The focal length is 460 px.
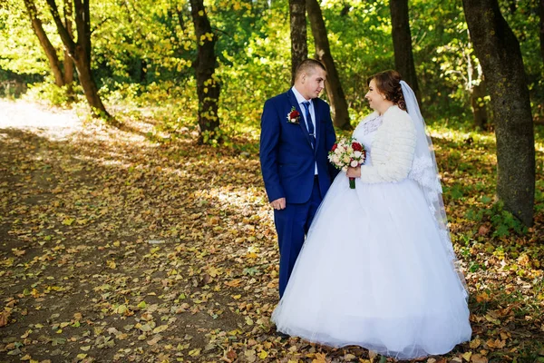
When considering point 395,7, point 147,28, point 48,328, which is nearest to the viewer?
point 48,328

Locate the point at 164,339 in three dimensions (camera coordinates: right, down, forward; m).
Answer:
(-1.10, 1.62, 4.74)

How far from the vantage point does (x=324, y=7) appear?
19141 mm

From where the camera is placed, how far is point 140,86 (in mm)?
14609

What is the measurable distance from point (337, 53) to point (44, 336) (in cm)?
1527

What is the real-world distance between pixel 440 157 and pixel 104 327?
30.6ft

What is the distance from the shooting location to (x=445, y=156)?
1184 centimetres

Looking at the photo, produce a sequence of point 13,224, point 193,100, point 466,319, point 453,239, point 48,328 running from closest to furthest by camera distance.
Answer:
point 466,319
point 48,328
point 453,239
point 13,224
point 193,100

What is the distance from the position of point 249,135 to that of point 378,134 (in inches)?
443

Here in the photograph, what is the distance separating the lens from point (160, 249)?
7203 millimetres

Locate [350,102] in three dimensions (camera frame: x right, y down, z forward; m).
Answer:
(3.26, -3.30, 19.20)

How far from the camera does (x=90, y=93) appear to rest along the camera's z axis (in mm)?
18031

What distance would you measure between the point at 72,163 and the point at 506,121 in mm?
10696

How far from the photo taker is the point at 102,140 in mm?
15578

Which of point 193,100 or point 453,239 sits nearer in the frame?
point 453,239

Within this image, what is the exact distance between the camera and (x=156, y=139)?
13797mm

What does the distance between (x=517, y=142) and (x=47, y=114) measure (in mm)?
19962

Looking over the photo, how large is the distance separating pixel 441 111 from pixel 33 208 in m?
18.6

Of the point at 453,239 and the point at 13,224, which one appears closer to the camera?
the point at 453,239

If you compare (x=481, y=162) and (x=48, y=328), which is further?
(x=481, y=162)

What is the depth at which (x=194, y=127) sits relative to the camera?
14906 mm

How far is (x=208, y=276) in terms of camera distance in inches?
242

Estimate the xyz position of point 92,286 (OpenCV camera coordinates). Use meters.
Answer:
(-2.36, 1.37, 6.05)
